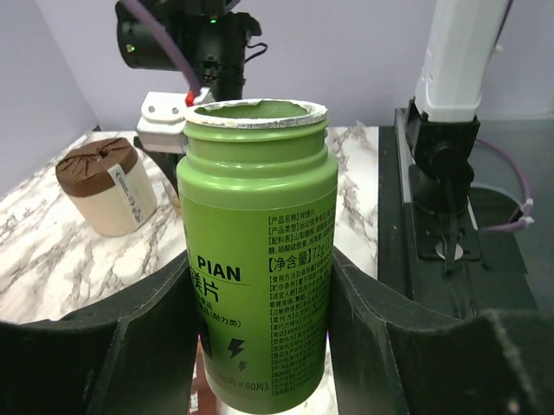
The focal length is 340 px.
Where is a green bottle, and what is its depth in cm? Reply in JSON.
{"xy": [257, 258], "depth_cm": 9.1}
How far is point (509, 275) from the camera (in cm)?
37.3
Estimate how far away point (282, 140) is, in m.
0.083
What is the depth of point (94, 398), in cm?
6.3
